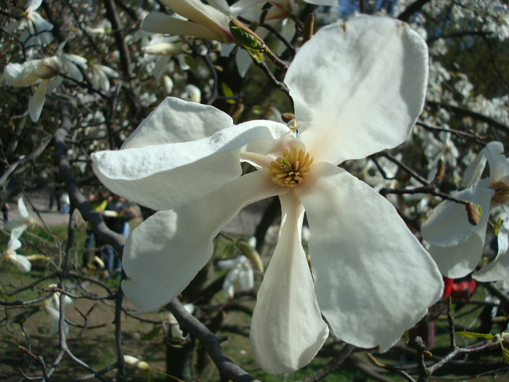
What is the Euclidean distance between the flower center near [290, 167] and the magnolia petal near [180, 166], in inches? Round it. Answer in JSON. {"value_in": 2}
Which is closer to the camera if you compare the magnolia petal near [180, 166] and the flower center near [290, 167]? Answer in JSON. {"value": "magnolia petal"}
